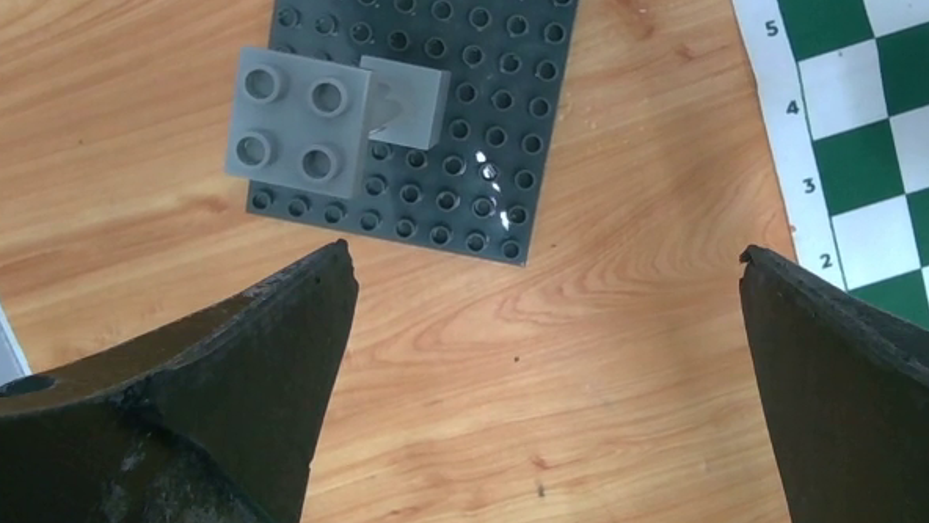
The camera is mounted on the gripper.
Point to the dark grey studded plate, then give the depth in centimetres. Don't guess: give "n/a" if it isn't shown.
(501,66), 29.0 centimeters
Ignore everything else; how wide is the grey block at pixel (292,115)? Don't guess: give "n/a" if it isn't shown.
3.2 centimeters
